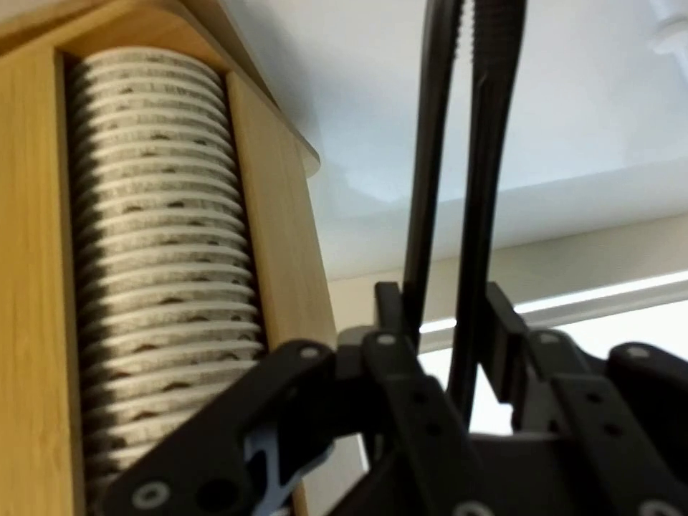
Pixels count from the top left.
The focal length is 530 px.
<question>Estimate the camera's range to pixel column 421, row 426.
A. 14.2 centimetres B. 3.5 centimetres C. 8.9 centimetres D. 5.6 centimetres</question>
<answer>C.</answer>
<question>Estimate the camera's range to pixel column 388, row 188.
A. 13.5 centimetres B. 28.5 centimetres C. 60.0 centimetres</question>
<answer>C.</answer>
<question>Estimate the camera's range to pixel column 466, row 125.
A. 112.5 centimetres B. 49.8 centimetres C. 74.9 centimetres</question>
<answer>B.</answer>
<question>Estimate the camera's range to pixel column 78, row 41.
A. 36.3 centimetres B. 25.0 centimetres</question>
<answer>B.</answer>
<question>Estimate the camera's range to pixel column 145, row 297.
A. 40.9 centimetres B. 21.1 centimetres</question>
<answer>B.</answer>
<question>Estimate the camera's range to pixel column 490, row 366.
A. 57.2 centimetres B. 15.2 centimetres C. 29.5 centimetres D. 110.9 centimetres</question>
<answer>B.</answer>
